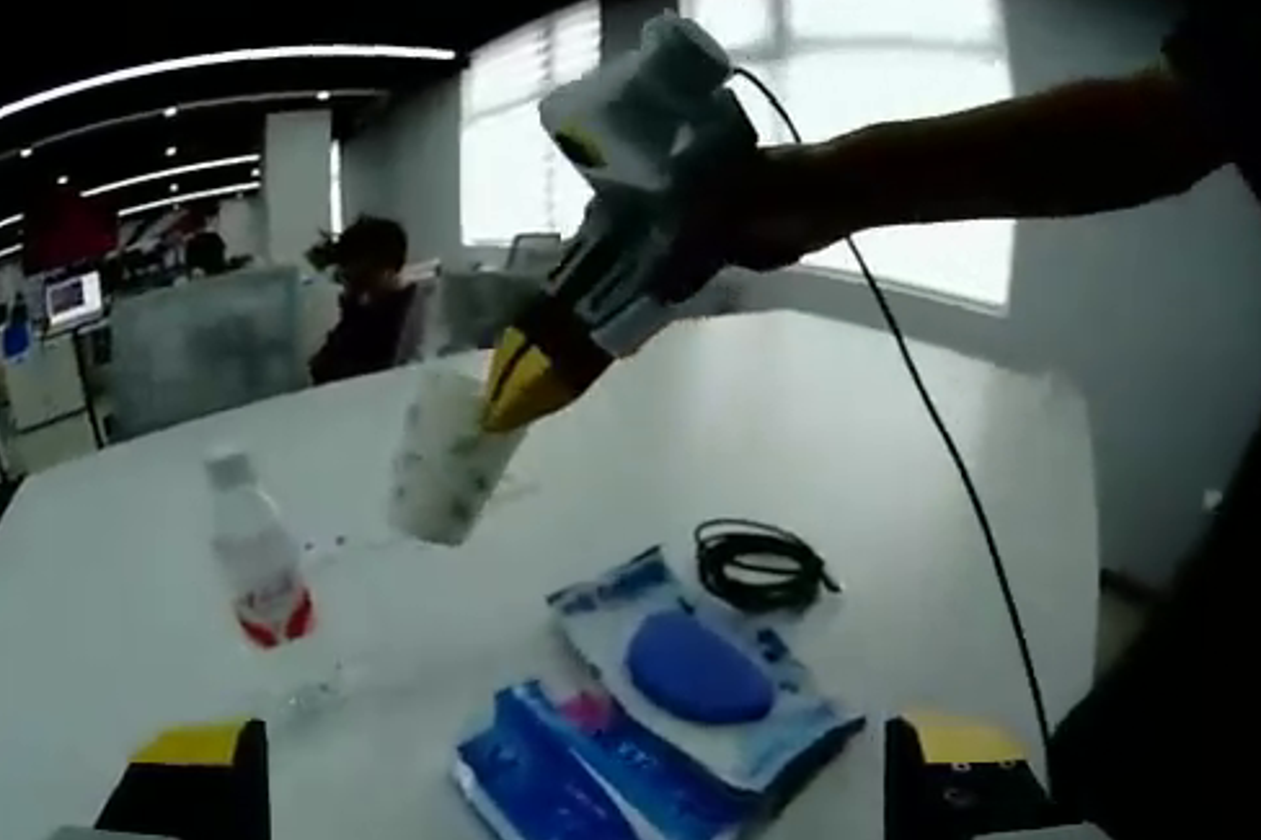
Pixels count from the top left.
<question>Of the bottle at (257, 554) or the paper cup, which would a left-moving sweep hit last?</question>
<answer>the bottle</answer>
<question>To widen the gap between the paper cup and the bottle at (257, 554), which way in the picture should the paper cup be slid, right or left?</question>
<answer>right</answer>
